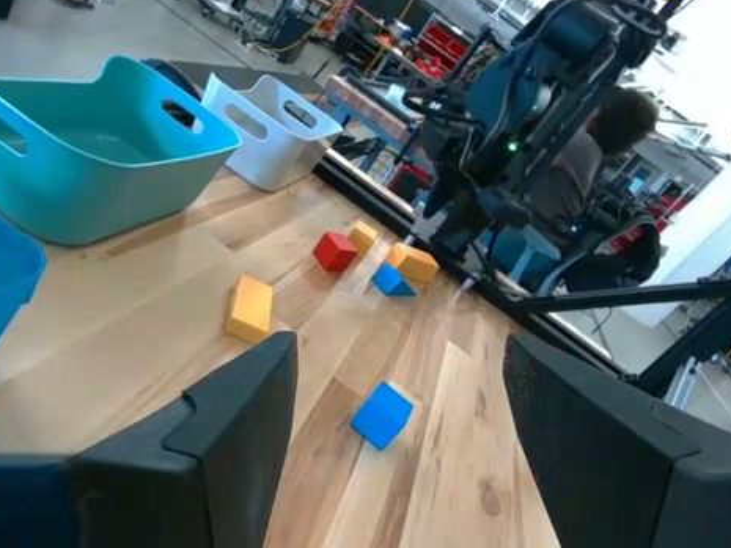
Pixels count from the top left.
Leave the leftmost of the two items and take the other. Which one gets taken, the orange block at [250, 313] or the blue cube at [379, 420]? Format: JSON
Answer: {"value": "the blue cube"}
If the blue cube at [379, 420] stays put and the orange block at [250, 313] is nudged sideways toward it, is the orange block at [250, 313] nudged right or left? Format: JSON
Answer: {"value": "right"}
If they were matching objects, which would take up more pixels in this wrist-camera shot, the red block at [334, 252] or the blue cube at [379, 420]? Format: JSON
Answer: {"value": "the blue cube"}
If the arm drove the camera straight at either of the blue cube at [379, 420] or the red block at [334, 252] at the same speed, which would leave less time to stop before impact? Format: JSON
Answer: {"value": "the blue cube"}
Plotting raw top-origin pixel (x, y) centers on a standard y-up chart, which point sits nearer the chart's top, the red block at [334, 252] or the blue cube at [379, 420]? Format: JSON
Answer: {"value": "the blue cube"}
